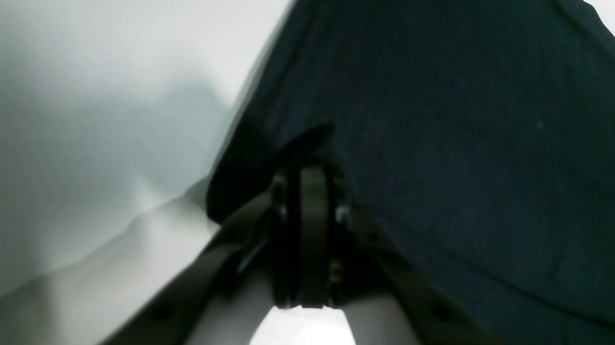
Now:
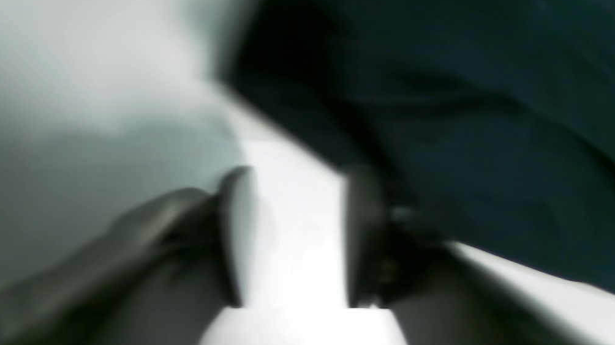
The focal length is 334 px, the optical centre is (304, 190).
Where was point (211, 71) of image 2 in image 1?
[183, 196]
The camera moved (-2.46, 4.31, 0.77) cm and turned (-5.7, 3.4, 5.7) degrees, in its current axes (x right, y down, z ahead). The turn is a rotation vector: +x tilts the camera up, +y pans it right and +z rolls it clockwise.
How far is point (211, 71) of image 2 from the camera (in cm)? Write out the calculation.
Same point in image 1: (183, 196)
Lens distortion: small
Corrected for the turn = (183, 196) rotated by (5.7, -3.4, -5.7) degrees = (159, 176)
Shift in y = 176 - 71 = 105 px
Pixels from centre = 176 - 190 = -14 px
Depth = (focal length * move down - pixels from centre * move ahead) / shift = (334 * 4.31 - (-14) * 0.77) / 105 = (1439.54 - (-10.78)) / 105 = 1450.32 / 105 = 13.8 cm
